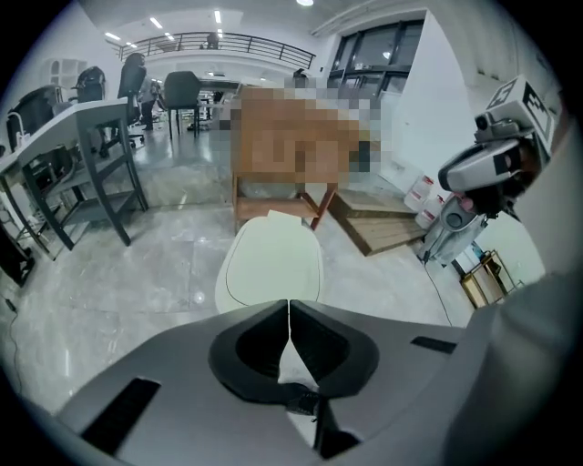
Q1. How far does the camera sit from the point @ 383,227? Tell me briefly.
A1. Looks like 1187mm.

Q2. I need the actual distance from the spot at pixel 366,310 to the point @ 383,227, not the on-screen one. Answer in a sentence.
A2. It comes to 882mm.

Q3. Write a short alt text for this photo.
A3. Gripper view of an office-like room

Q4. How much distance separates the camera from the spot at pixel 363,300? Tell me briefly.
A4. 697mm from the camera.

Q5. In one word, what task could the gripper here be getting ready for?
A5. Grasping

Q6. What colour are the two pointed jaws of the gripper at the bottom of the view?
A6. Black

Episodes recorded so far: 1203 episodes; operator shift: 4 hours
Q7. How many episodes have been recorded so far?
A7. So far, 1203 episodes have been recorded.

